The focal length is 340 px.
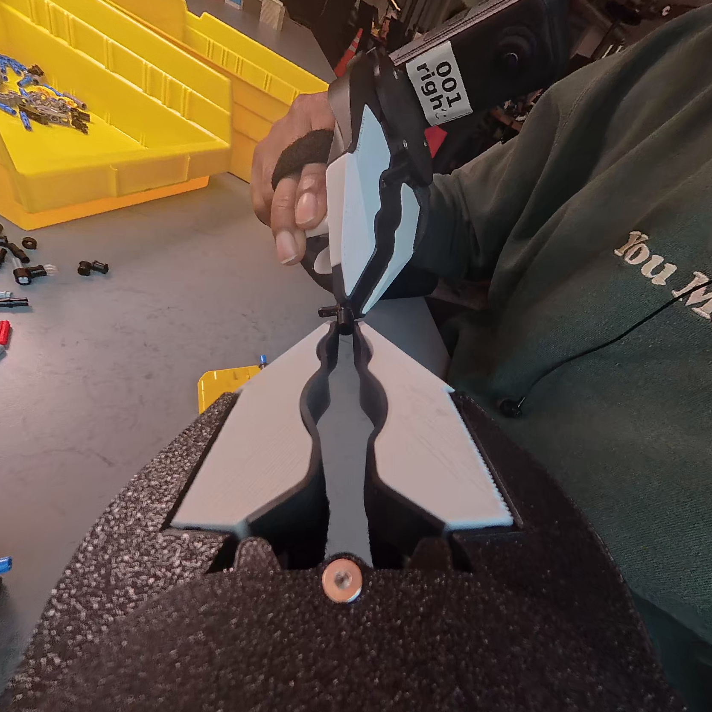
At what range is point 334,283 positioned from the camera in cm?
14.7

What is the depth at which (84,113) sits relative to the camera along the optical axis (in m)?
0.36

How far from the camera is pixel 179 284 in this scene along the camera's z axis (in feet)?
0.89

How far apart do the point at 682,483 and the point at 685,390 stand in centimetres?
4.9

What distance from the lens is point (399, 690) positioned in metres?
0.04

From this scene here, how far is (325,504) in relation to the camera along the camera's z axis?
0.20 meters

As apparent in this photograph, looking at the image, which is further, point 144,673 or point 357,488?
point 357,488

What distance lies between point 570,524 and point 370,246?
0.12 meters

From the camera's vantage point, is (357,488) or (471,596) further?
(357,488)

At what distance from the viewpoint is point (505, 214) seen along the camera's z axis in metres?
0.37

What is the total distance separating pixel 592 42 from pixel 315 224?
6.64 m

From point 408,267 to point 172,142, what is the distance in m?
0.29

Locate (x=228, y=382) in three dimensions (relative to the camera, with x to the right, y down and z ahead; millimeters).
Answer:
(-83, 17, 220)

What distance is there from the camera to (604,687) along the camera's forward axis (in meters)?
0.04

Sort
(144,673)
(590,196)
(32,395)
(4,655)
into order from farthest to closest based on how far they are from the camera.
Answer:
(590,196)
(32,395)
(4,655)
(144,673)

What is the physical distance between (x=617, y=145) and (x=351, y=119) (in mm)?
240

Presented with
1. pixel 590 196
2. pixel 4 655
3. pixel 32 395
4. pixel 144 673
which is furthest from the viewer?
pixel 590 196

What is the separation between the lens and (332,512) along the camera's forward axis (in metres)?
0.20

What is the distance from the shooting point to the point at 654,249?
208 millimetres

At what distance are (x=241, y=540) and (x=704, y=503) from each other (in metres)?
0.21

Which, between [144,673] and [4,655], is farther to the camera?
[4,655]

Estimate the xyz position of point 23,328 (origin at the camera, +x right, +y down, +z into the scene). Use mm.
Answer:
(-192, -16, 196)

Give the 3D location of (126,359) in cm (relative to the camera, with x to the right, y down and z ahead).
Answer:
(-14.2, 0.2, 21.0)
